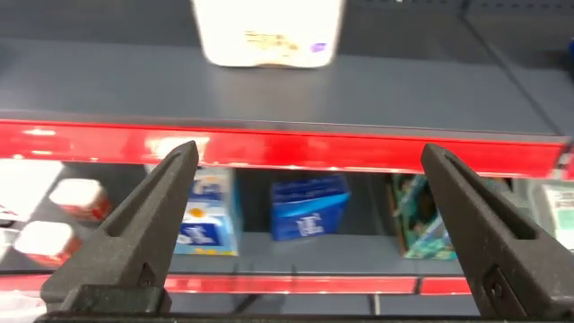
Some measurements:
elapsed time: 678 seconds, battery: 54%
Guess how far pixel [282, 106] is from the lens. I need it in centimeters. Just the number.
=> 29.8
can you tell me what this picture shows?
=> a gripper's two black fingers are in front of dark grey shelves with red front edges, with a few boxes and packages on the lower shelf and a white container up top.
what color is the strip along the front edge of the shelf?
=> the strip is bright red.
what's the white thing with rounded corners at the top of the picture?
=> it looks like a white plastic container or bin, only partly in view.
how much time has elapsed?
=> 678 seconds
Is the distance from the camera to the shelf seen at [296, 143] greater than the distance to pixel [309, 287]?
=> No.
